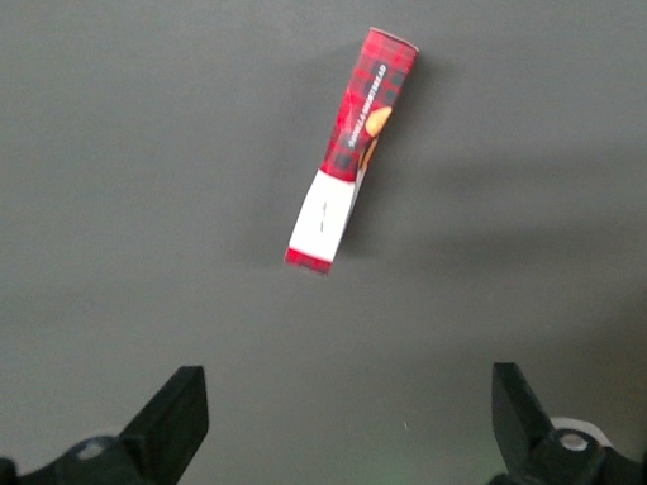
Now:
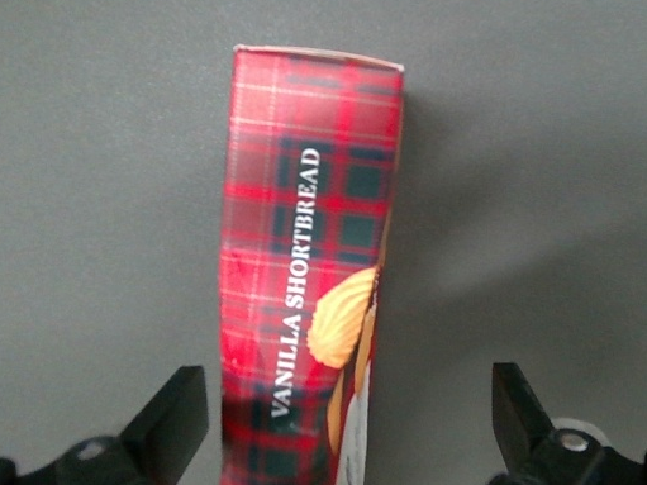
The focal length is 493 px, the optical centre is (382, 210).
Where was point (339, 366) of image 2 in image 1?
[372, 136]
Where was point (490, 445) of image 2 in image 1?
[407, 221]
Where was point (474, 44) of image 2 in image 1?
[451, 38]
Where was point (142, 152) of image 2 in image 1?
[291, 42]
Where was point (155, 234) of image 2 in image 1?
[285, 81]
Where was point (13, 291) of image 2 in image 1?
[211, 89]
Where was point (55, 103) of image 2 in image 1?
[257, 7]
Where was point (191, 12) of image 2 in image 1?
out of view
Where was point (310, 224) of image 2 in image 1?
[376, 89]
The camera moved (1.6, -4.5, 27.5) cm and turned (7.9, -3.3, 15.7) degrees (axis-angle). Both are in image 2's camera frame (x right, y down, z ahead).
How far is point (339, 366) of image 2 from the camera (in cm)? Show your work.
In image 1: (372, 136)
Lens distortion: small
Without the rotation = (372, 136) rotated by (-7.9, 3.3, -15.7) degrees = (390, 205)
Shift in y = 205 - 366 = -161 px
Pixels from centre = 205 - 210 = -5 px
Depth = (focal length · move down - pixels from centre · move ahead) / shift = (493 · (-4.5) - (-5) · 27.5) / (-161) = (-2218.5 - (-137.5)) / (-161) = -2081 / (-161) = 12.9 cm
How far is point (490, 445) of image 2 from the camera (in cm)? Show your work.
In image 1: (407, 221)
Lens distortion: small
Without the rotation = (407, 221) rotated by (-7.9, 3.3, -15.7) degrees = (447, 278)
Shift in y = 278 - 445 = -167 px
Pixels from centre = 278 - 210 = 68 px
Depth = (focal length · move down - pixels from centre · move ahead) / shift = (493 · (-4.5) - 68 · 27.5) / (-167) = (-2218.5 - 1870) / (-167) = -4088.5 / (-167) = 24.5 cm
